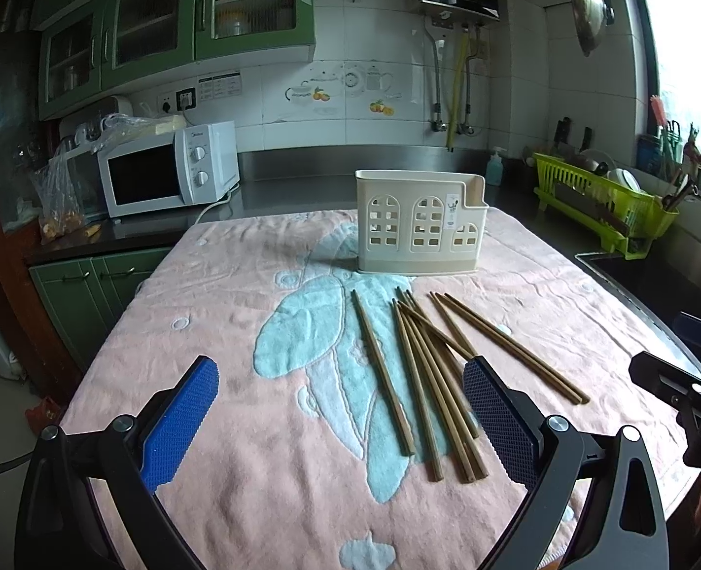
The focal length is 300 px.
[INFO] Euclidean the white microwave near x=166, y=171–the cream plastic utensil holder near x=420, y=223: 0.775 m
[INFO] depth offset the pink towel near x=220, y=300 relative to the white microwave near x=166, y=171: -0.357 m
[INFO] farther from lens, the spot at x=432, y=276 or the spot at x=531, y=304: the spot at x=432, y=276
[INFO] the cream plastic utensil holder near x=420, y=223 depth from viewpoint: 0.407 m
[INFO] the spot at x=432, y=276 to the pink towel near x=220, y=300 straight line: 0.306 m
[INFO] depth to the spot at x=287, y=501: 0.176 m
